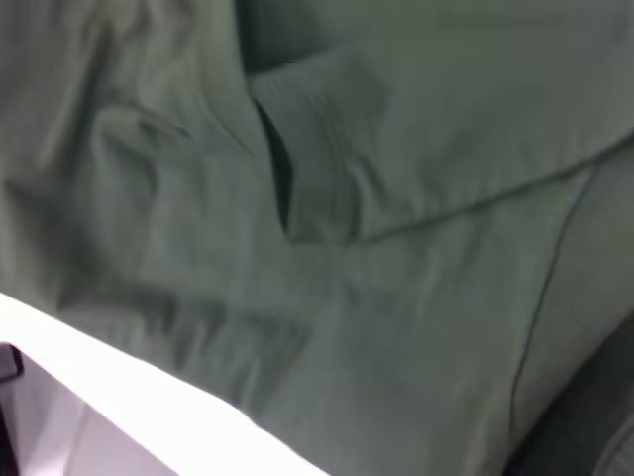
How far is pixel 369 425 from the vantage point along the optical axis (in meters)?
0.28

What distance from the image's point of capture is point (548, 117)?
24.9 cm

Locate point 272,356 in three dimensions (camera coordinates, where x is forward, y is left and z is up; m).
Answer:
(0.322, 0.027, -0.063)

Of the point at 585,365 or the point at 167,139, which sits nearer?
the point at 585,365

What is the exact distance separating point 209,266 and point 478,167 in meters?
0.17

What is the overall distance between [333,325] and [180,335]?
10.1cm

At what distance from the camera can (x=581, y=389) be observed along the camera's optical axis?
9.44 inches

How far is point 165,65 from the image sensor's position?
1.234 feet

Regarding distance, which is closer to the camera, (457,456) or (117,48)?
(457,456)

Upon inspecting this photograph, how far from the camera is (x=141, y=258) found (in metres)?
0.38

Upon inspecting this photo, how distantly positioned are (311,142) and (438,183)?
0.08 meters

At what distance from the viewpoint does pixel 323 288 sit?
31.0cm

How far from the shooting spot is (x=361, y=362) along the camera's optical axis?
0.947 ft

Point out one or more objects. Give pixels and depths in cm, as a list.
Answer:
- shirt [376, 249]: 29.3 cm

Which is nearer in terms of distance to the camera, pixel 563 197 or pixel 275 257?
pixel 563 197

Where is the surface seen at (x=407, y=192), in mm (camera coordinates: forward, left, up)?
(280, -40, 22)

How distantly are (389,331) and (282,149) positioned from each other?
0.374 feet

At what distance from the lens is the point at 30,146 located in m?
0.43
